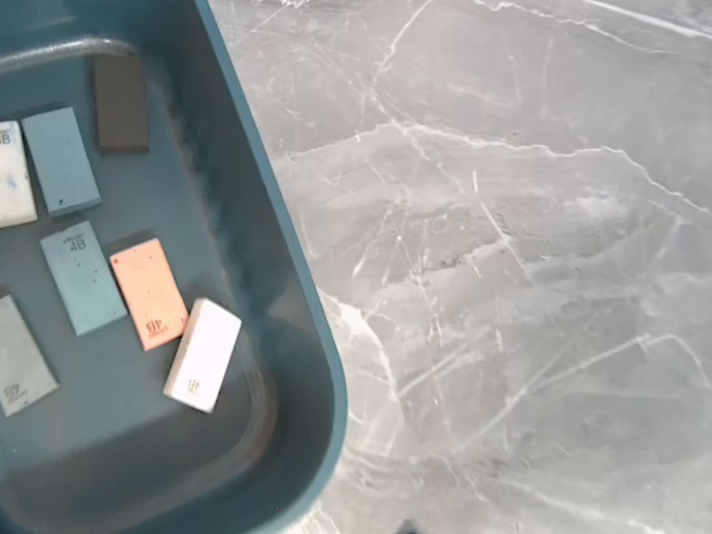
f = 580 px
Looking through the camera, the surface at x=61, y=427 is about 241 millimeters away.
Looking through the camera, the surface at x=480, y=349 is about 331 millimeters away.
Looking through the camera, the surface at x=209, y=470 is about 260 millimeters away.
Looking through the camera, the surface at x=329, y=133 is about 326 millimeters away.
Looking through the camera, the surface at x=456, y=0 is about 376 millimeters away.
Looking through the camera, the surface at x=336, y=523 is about 282 millimeters away.
